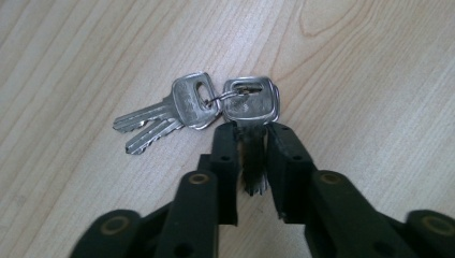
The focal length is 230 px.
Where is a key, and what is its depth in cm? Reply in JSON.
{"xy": [184, 110], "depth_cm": 11.0}
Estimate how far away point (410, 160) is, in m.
0.110
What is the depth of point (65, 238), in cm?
11.2
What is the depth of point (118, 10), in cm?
11.3
